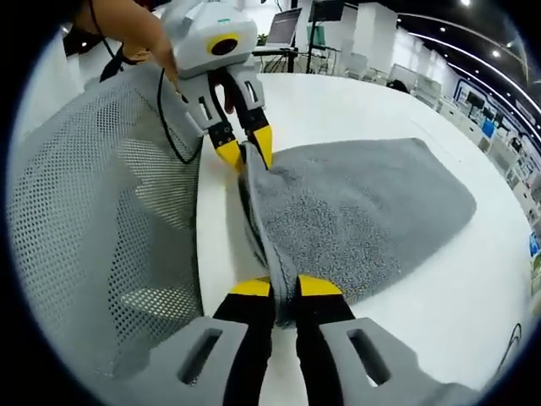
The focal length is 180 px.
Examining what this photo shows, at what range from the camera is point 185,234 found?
152 mm

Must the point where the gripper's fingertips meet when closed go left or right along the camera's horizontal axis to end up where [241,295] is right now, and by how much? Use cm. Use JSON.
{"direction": "left", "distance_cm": 3.1}

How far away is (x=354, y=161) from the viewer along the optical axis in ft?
0.714

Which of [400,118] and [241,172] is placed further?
[400,118]

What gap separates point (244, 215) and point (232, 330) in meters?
0.123

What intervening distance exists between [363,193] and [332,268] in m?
0.094

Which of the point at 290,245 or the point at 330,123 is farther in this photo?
the point at 330,123

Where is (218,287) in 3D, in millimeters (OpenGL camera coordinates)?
(-48, -69, -123)

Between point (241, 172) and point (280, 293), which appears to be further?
point (241, 172)

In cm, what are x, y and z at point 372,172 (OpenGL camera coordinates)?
(11.9, 3.5, -20.7)

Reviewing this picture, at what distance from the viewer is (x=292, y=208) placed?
168 mm

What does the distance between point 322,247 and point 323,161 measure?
0.115 m

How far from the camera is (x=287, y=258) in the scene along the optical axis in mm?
133

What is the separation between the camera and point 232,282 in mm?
126

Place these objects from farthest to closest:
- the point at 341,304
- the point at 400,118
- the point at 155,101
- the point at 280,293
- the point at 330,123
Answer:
the point at 400,118, the point at 330,123, the point at 155,101, the point at 280,293, the point at 341,304

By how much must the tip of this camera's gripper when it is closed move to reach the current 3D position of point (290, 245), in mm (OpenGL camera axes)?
(-2, 17, -16)

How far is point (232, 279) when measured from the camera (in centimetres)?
12.8

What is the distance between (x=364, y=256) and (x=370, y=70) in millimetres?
4070

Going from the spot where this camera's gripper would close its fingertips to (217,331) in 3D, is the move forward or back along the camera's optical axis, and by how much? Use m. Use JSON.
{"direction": "back", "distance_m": 0.076}

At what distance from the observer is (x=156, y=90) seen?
0.182m

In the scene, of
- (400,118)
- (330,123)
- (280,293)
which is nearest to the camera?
(280,293)

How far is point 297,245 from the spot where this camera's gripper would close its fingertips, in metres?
0.024

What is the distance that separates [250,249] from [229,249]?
0.018 m

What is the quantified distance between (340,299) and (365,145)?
9.13 inches

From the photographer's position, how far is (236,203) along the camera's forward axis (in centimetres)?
17.8

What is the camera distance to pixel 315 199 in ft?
0.573

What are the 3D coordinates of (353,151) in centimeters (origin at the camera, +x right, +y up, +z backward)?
(10.3, 6.6, -22.9)
